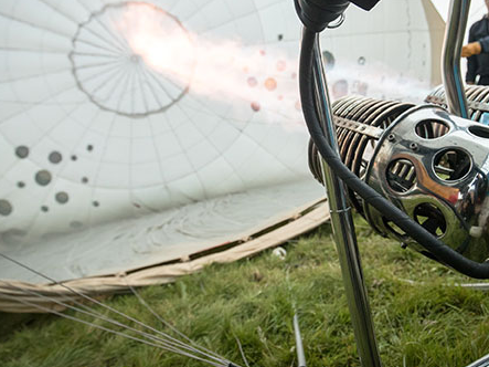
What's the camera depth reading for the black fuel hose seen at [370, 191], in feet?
2.5ft.

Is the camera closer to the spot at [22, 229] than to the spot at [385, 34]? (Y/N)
Y.

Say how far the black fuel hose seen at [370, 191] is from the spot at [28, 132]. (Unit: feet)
10.9ft.

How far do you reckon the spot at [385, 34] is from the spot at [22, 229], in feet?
12.3ft.

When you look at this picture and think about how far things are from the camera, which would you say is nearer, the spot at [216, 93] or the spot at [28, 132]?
The spot at [28, 132].

